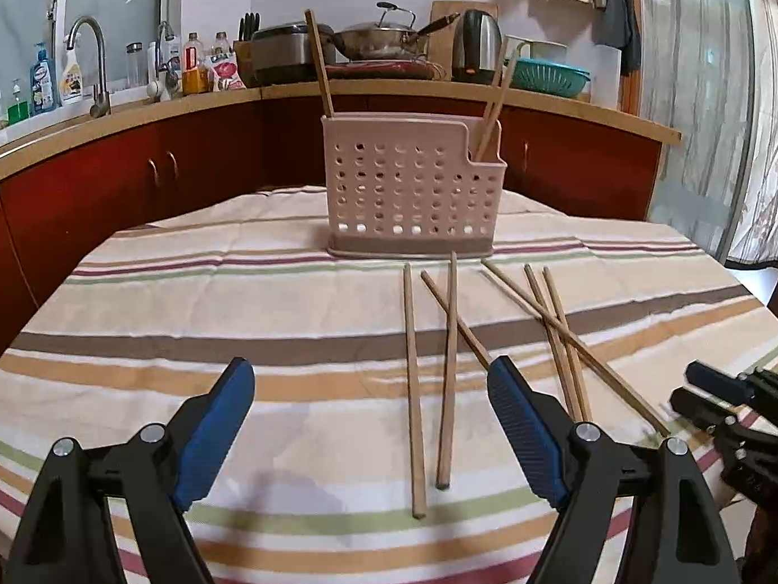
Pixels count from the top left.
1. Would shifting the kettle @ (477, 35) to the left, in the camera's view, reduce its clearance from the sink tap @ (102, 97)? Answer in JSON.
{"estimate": "yes"}
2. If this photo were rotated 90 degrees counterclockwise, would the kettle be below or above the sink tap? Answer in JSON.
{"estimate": "above"}
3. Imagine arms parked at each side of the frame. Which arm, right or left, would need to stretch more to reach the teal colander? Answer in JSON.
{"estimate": "left"}
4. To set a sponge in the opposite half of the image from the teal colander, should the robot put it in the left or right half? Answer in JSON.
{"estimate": "left"}
